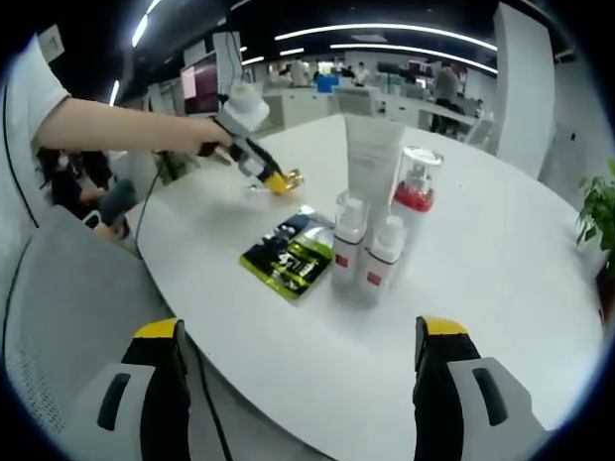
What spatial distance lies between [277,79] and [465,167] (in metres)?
4.385

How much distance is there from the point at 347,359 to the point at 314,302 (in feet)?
0.264

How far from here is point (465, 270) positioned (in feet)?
0.833

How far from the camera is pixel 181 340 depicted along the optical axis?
0.081m

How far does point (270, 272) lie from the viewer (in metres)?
0.279

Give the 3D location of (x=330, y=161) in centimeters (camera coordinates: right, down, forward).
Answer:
(6.5, -19.0, 55.5)

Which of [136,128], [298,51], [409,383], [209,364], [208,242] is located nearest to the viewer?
[409,383]

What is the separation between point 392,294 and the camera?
9.56 inches

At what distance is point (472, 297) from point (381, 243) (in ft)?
0.628

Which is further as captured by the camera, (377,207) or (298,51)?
(298,51)

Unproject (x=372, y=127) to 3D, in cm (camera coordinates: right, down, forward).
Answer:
(6.2, -9.7, 17.5)

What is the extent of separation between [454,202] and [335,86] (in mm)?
1945

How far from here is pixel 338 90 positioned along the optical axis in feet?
5.778

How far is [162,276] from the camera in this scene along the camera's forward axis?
0.279 metres

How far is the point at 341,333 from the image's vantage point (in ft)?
0.694

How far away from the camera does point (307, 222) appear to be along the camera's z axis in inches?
13.96

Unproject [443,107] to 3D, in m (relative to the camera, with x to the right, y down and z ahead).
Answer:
(1.962, -1.738, 2.148)

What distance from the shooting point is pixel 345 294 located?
249mm

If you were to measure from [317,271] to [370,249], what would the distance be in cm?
10.1

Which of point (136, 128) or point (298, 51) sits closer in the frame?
point (136, 128)

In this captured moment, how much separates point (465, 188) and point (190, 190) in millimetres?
726

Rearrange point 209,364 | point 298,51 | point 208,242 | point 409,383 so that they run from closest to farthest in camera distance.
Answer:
1. point 409,383
2. point 209,364
3. point 208,242
4. point 298,51

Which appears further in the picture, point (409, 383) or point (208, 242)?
point (208, 242)
